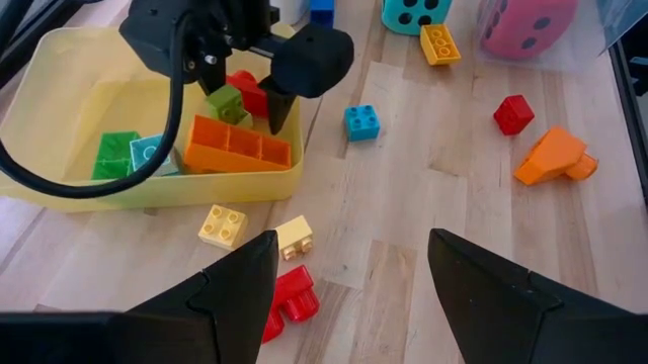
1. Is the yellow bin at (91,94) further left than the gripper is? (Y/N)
Y
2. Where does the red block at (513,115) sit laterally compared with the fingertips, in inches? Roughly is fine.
It comes to 8in right.
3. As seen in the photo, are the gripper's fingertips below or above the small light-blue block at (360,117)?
The gripper's fingertips appear below the small light-blue block at (360,117) in the photo.
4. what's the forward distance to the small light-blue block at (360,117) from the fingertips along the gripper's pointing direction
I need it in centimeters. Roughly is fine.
Close to 26cm.
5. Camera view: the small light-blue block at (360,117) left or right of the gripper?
For the small light-blue block at (360,117), it's right.
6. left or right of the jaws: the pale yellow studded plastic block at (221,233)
Confirmed: left.
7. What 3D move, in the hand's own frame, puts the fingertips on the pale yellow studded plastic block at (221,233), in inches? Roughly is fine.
Go 4in left, 3in down and 6in forward.
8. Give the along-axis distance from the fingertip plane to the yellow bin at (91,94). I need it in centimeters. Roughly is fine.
Approximately 29cm.
